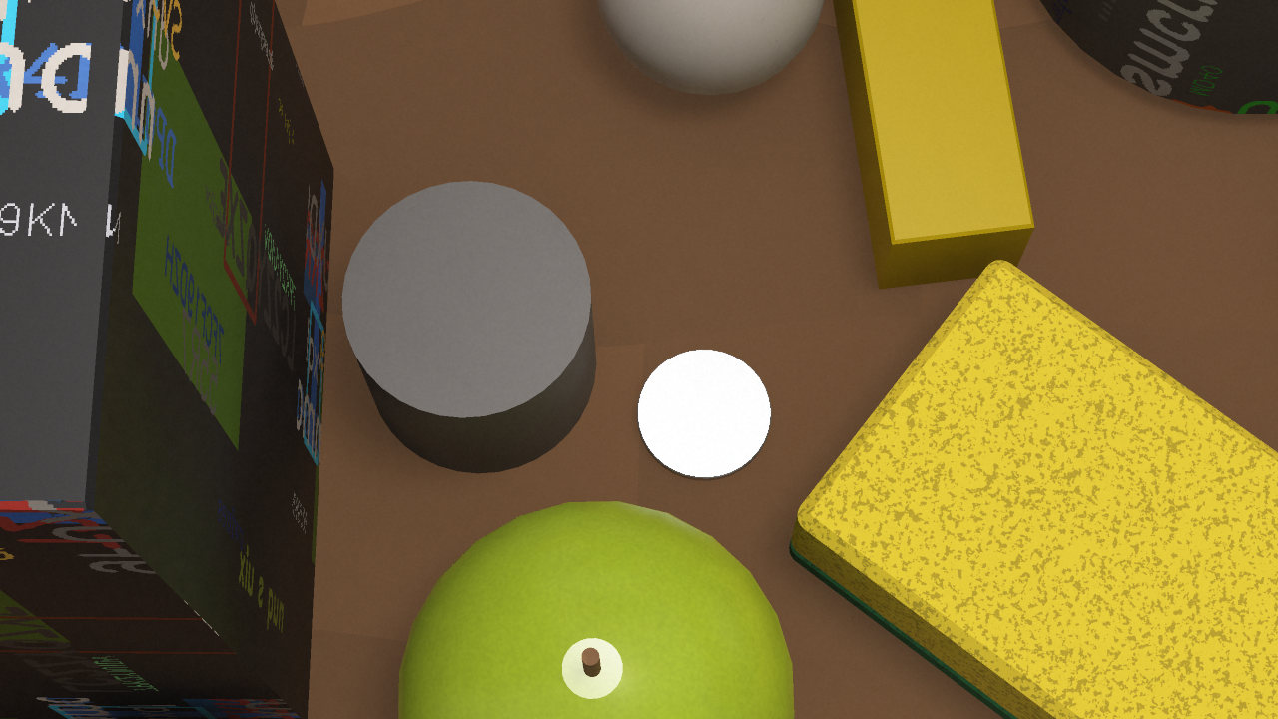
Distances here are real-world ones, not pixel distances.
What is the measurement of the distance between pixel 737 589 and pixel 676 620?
14mm

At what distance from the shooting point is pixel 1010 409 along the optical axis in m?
0.381

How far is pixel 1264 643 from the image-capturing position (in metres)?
0.370

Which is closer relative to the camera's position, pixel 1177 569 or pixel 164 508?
pixel 164 508

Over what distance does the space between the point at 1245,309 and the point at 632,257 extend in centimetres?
10.7

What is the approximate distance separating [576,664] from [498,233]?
0.250ft

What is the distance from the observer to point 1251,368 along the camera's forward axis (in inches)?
16.19

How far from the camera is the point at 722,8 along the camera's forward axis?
0.393 meters

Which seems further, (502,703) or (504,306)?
(504,306)

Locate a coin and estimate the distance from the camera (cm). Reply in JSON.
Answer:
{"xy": [704, 414], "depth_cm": 40.7}

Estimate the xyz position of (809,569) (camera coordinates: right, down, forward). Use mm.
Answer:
(28, 35, 399)

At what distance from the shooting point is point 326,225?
0.413 meters

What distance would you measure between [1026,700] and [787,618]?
46 mm

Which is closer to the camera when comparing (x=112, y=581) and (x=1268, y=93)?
(x=112, y=581)

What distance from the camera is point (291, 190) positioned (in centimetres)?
37.3

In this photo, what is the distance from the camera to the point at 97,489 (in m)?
0.245

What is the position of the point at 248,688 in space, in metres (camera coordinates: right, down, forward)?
(-0.058, 0.049, 0.357)

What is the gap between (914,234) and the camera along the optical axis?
39.2 centimetres
